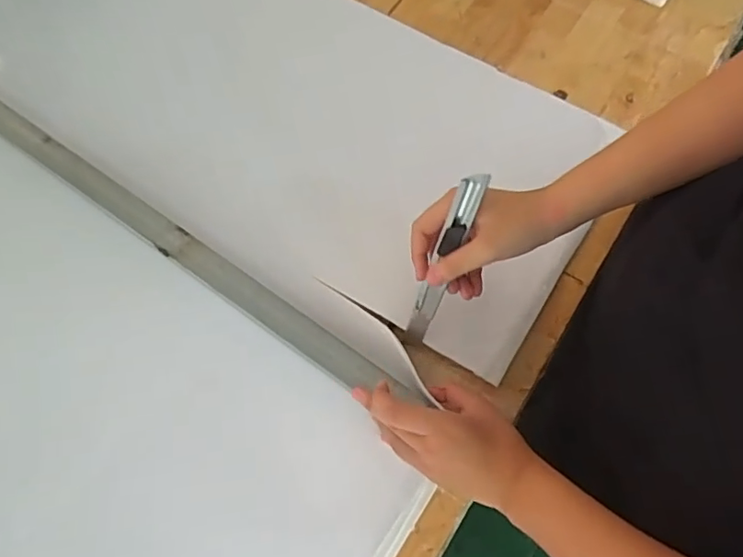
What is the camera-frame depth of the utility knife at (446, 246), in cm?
44.8
